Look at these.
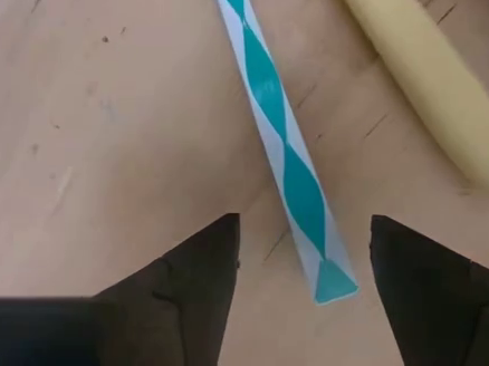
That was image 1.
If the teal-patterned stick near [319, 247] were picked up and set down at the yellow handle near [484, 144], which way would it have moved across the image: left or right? right
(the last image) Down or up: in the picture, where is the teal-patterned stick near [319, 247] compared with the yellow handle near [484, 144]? down
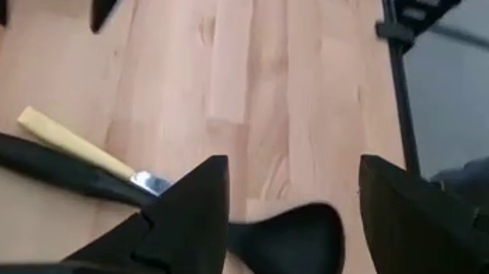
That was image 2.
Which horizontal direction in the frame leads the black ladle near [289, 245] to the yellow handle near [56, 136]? left
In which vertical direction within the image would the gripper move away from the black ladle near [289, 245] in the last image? up
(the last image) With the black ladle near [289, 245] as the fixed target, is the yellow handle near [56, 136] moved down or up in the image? down
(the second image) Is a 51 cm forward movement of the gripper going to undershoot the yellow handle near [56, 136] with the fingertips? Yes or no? no
